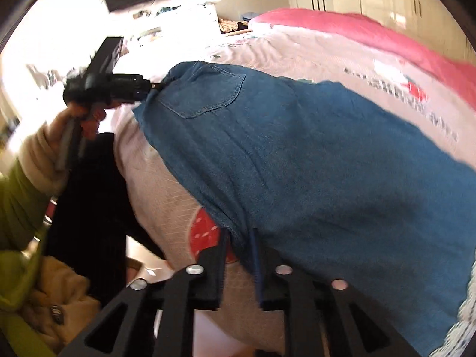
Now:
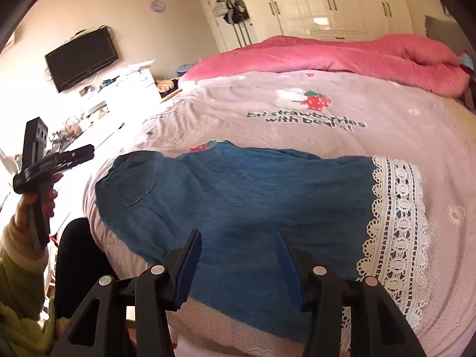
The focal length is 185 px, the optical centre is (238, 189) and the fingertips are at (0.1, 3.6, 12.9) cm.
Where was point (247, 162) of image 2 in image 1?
[370, 117]
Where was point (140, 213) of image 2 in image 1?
[206, 133]
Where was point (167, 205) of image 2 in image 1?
[255, 131]
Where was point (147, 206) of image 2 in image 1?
[219, 126]
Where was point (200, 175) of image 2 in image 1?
[309, 108]
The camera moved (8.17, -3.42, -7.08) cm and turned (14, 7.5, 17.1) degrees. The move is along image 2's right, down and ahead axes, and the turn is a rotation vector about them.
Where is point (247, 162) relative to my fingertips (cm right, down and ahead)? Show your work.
Same point in image 1: (370, 117)
Lens distortion: too large to triangulate
Depth: about 24.6 cm
Right of the camera = (x - centre x) * depth / focal length = (247 - 238) * 24.6 / 185 = 1.2 cm
Down from the camera = (y - centre y) * depth / focal length = (162 - 189) * 24.6 / 185 = -3.6 cm
From the fingertips = (right, down, depth) - fingertips = (1.2, -3.6, 24.6) - (0.1, 3.6, 12.9) = (1.1, -7.2, 11.7) cm
Would the fingertips close on that exact spot? no
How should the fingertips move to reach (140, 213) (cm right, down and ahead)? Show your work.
Same point in image 1: (206, 133)
Lens distortion: too large to triangulate
Depth: about 24.2 cm
Right of the camera: about -14.3 cm
Down from the camera: about 3.6 cm
From the fingertips = (right, down, depth) - fingertips = (-14.3, 3.6, 24.2) - (0.1, 3.6, 12.9) = (-14.4, 0.0, 11.3) cm
Would the fingertips close on that exact spot? no
